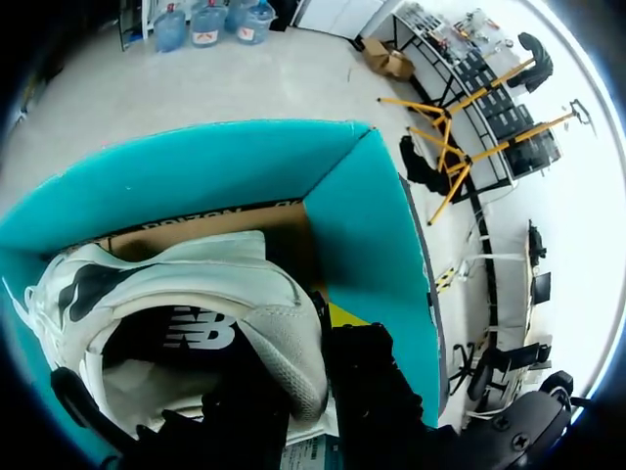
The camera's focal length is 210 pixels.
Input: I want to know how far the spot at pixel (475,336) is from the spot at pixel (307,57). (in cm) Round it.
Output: ~352 cm
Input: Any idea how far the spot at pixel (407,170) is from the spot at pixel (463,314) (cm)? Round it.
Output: ~155 cm
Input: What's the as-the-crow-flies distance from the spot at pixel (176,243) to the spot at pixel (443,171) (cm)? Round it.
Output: ~206 cm
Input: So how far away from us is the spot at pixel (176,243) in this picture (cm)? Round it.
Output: ~19 cm
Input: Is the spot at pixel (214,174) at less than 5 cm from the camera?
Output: no
